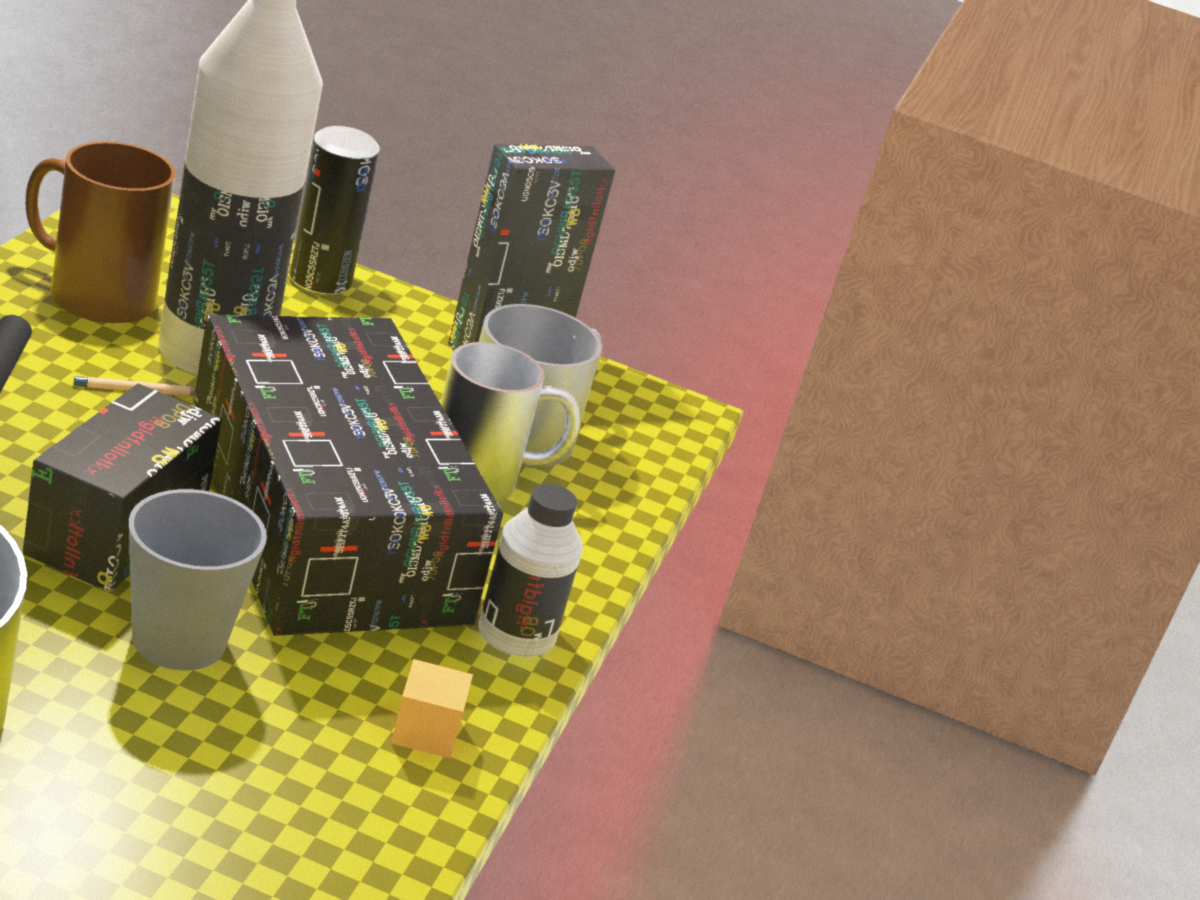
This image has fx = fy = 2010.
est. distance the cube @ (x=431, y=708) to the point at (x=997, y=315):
1.41 m.
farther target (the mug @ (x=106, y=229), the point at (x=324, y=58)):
The point at (x=324, y=58).
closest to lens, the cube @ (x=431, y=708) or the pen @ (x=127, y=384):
The cube.
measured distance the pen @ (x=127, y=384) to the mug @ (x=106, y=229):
0.13 m.
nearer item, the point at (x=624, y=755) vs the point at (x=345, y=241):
The point at (x=345, y=241).
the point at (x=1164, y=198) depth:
2.33 m.
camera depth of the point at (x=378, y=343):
1.43 m.
